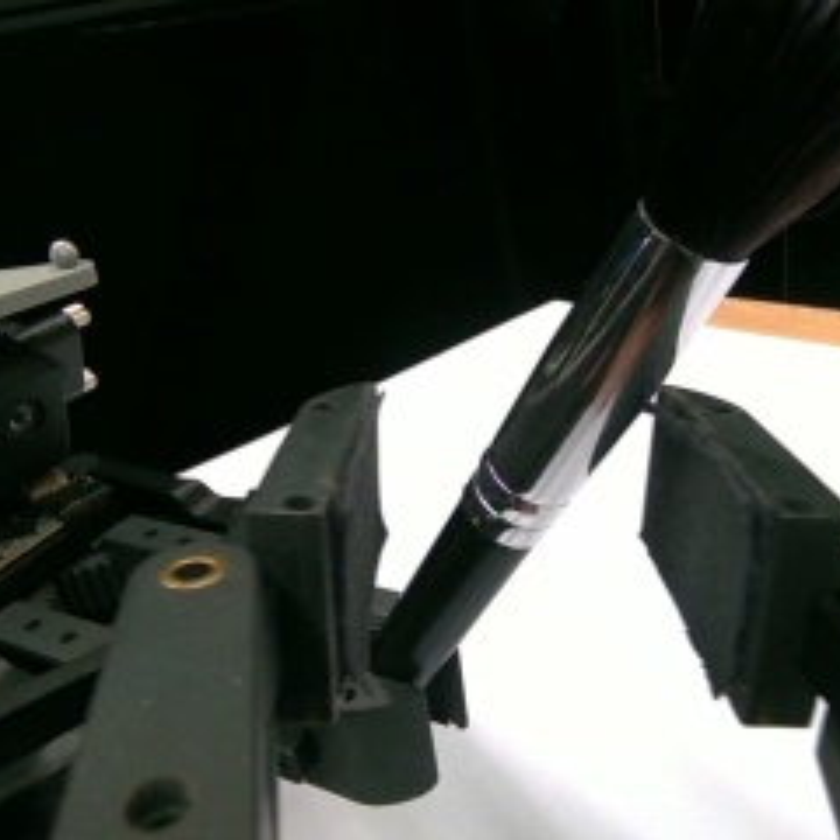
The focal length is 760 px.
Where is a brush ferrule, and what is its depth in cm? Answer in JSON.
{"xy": [656, 292], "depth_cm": 7.6}
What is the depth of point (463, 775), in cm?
24.0
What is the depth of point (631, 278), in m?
0.076
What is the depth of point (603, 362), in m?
0.082
